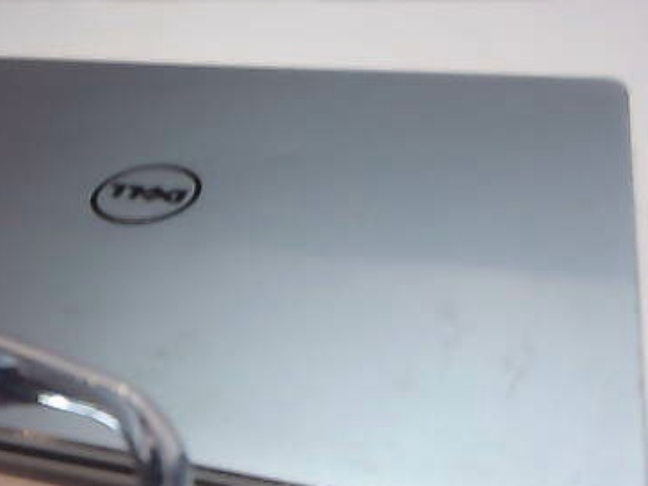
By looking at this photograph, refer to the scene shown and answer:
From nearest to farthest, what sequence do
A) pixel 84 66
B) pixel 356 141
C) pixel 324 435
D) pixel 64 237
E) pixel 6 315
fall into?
pixel 324 435 < pixel 6 315 < pixel 64 237 < pixel 356 141 < pixel 84 66

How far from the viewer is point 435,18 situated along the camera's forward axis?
0.470m

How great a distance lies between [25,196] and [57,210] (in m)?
0.018

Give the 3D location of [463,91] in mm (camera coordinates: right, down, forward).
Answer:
(56, -61, 341)

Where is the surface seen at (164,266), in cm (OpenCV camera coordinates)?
(-5.0, 0.7, 24.9)

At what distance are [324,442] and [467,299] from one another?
0.065 metres

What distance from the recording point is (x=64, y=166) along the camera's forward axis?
307 millimetres

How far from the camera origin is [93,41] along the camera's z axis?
0.479m

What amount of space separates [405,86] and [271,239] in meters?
0.121

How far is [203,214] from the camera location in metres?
0.273

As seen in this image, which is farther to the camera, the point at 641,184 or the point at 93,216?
the point at 641,184

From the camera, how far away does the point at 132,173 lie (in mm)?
299

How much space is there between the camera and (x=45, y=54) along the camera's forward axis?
0.467 m

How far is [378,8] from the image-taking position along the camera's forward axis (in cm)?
49.1

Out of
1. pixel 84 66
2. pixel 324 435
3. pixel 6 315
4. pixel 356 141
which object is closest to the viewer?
pixel 324 435

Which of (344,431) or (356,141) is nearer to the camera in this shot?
(344,431)

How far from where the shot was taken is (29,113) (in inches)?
13.70

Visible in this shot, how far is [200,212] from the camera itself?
274 millimetres

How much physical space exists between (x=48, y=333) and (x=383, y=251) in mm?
103

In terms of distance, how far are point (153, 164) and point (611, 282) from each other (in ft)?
0.541

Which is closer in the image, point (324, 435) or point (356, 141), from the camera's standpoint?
point (324, 435)

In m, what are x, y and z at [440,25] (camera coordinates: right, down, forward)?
(0.063, -0.118, 0.459)

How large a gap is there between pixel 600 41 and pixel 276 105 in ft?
0.603
